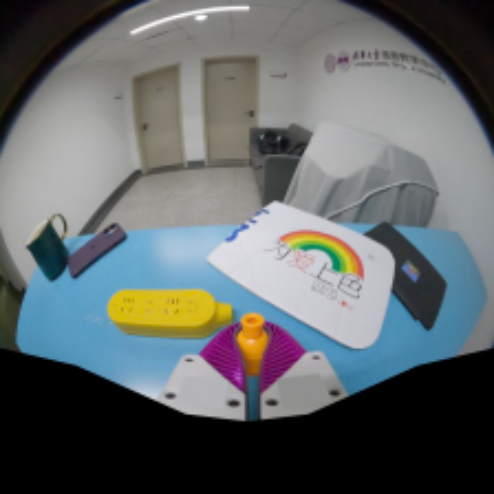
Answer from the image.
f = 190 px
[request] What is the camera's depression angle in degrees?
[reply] Approximately 42 deg.
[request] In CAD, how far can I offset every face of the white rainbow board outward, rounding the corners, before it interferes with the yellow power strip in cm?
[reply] Approximately 5 cm.
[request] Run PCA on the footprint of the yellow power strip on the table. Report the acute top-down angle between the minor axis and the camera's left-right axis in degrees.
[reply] Approximately 85 deg.
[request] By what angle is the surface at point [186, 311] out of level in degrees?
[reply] Approximately 1 deg.
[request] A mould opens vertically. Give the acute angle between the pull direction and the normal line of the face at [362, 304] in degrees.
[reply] Approximately 4 deg.
